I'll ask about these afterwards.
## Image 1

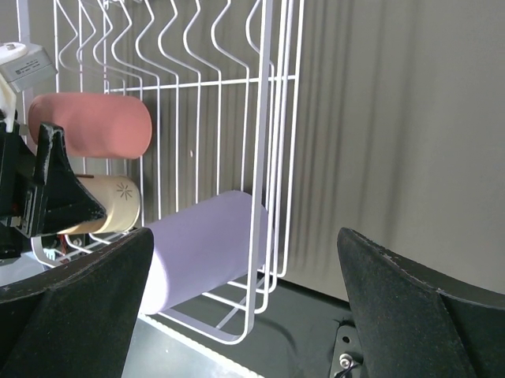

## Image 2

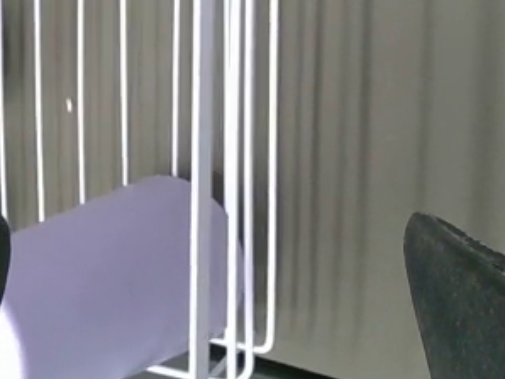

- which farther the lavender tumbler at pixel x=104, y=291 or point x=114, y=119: Point x=114, y=119.
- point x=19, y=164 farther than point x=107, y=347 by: 15 cm.
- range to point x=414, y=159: 30 cm.
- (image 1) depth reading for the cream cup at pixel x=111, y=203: 36 cm.
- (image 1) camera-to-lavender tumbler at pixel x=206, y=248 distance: 23 cm.
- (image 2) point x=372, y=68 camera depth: 30 cm.
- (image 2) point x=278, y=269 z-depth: 33 cm.
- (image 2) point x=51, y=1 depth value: 37 cm.
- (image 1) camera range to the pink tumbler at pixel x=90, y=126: 31 cm.
